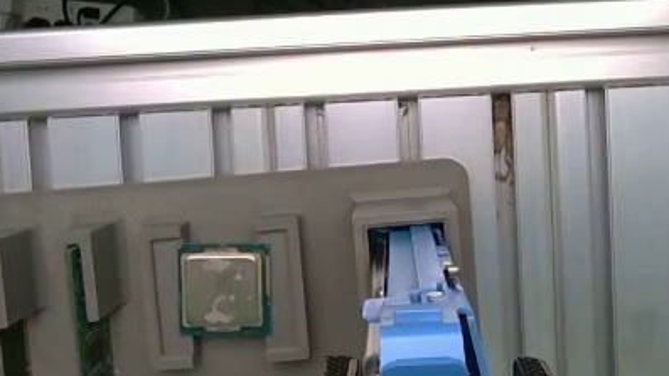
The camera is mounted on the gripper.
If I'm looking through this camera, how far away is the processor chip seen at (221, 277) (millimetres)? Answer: Approximately 265 mm
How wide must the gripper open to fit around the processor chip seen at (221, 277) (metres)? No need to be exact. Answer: Approximately 0.03 m
